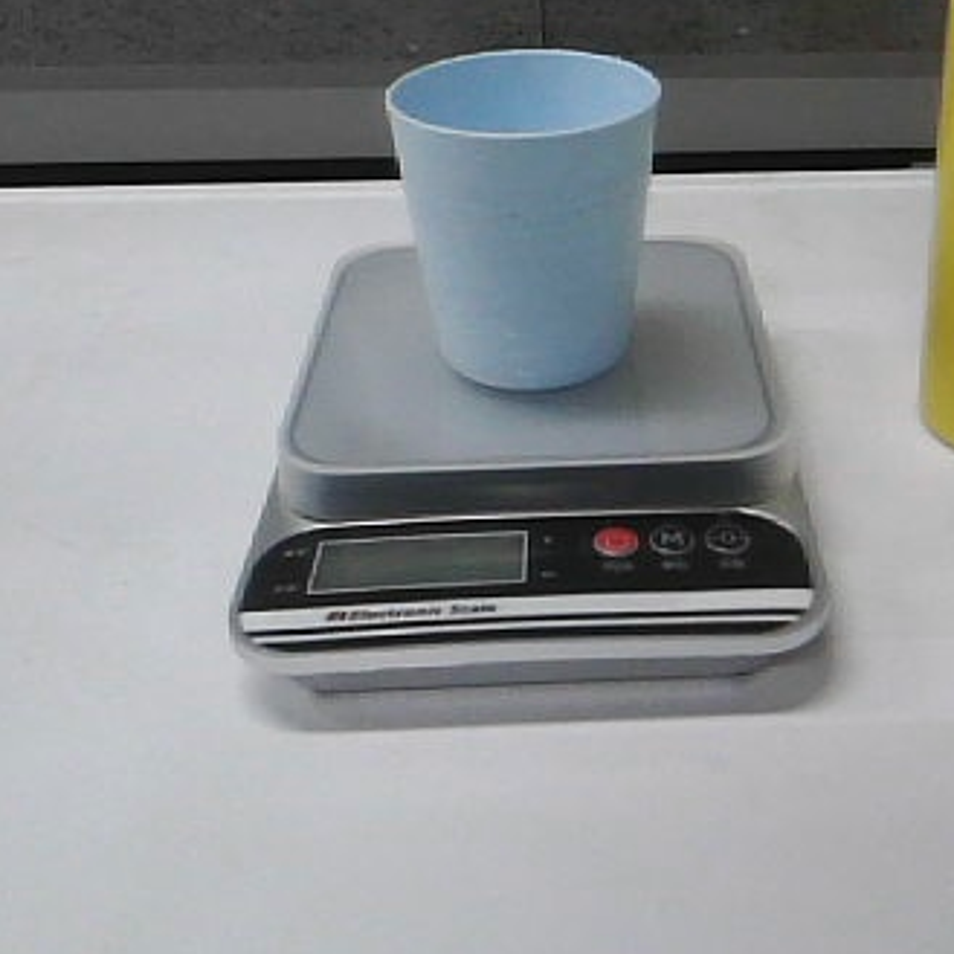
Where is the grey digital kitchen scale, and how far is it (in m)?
(430, 526), 0.377 m
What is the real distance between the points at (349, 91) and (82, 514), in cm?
28.8
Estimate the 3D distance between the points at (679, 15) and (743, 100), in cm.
5.6
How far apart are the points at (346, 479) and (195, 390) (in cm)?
13.8
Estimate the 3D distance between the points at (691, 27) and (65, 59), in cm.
28.1
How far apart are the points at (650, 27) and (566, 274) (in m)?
0.276
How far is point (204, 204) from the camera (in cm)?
64.4
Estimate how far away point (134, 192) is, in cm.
65.0
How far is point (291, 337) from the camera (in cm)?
52.5
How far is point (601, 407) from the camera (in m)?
0.413
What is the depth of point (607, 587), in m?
0.349
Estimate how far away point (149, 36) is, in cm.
63.1
